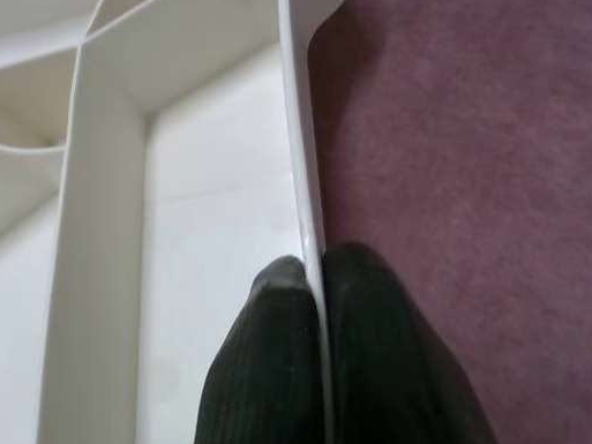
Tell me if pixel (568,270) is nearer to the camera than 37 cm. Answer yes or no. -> Yes.
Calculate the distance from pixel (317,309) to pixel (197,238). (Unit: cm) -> About 8.7 cm.
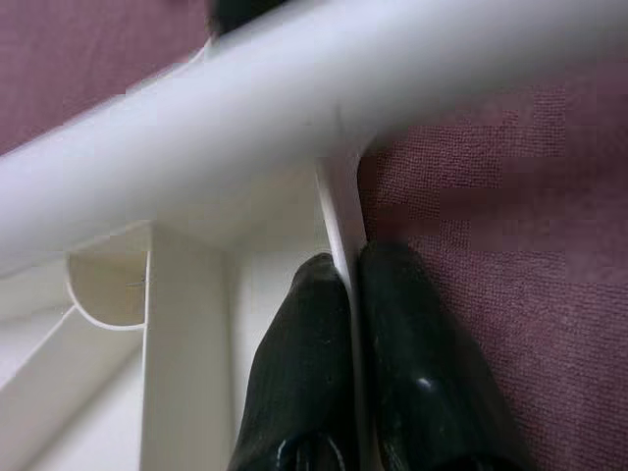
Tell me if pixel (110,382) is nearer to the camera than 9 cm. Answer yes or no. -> No.
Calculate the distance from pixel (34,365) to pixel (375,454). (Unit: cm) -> About 12.7 cm.
